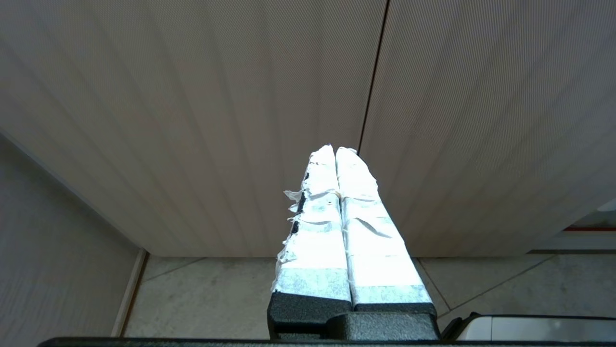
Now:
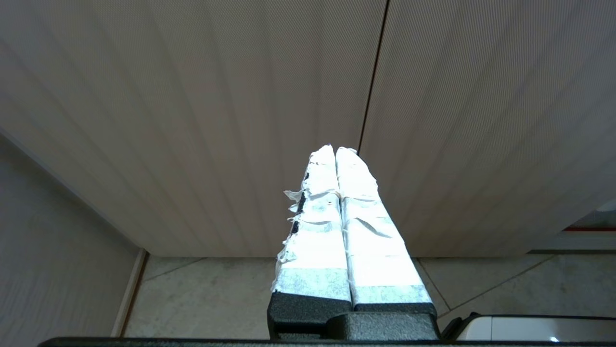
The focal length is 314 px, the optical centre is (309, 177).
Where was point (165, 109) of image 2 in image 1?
[165, 109]
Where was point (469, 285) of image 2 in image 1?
[469, 284]
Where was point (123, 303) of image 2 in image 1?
[123, 303]
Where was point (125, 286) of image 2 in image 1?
[125, 286]
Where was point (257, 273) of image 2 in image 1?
[257, 273]
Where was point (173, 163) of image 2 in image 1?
[173, 163]
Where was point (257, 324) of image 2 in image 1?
[257, 324]
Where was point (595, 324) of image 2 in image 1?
[595, 324]
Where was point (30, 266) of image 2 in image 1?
[29, 266]
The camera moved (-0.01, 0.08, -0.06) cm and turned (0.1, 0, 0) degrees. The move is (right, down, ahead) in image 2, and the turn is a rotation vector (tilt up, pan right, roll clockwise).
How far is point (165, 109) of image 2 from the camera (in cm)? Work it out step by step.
Match in image 1: (165, 109)
Lens distortion: small
Without the rotation = (165, 109) rotated by (-0.1, 0, 0) degrees = (165, 110)
Parallax in y = 110 - 109 = 1 px, too small to triangulate
Estimated depth ≈ 32.9 cm
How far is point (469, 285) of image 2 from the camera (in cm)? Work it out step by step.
Match in image 1: (469, 284)
Lens distortion: small
Without the rotation = (469, 284) rotated by (-0.1, 0, 0) degrees = (469, 285)
Parallax in x = 469 - 469 = 0 px, too small to triangulate
Estimated depth ≈ 72.2 cm
